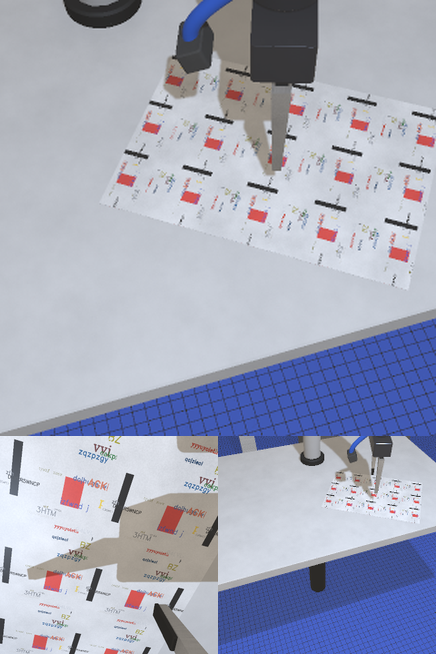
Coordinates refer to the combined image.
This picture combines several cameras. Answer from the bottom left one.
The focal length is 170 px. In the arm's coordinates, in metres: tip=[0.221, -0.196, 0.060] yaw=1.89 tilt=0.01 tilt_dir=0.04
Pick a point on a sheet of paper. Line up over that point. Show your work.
Sheet of paper: at (72, 533)
Spot straight below the gripper: (76, 579)
Error right in the image ≈ -0.001 m
Error up in the image ≈ 0.037 m
Image right, in the arm's axes = (cos(yaw), sin(yaw)) = (cos(1.89), sin(1.89)) = (-0.314, 0.949)
Image up, in the arm's axes = (-sin(yaw), cos(yaw)) = (-0.949, -0.314)
Move = error right * image right + error up * image up = -0.001 * (-0.314, 0.949) + 0.037 * (-0.949, -0.314) = (-0.035, -0.013) m
Target = tip + move = (0.221, -0.196) + (-0.035, -0.013) = (0.186, -0.209) m
Length of the move = sqrt((-0.035)^2 + (-0.013)^2) = 0.037 m
Lined up to begin with (within 0.02 m)? 0.037 >= 0.02, so no
